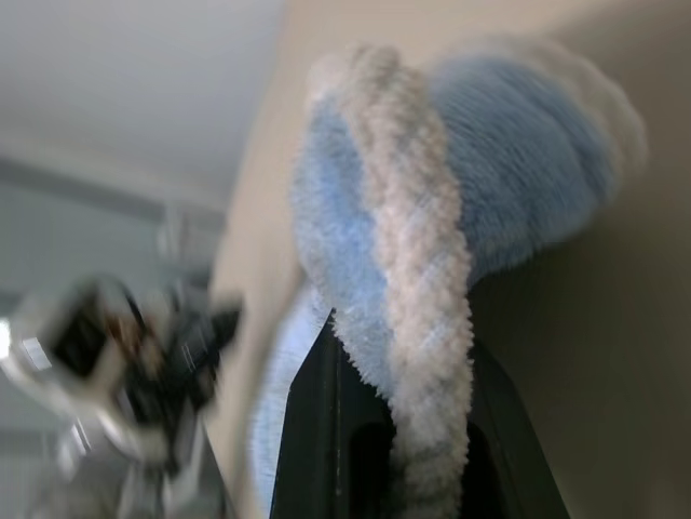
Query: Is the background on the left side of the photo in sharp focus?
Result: No, the background on the left is blurry.
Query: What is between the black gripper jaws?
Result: A fluffy blue and white cloth
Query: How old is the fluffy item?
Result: The photo doesn't show how old it is, so I can't tell.
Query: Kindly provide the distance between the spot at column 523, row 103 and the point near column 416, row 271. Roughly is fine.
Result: 4 cm
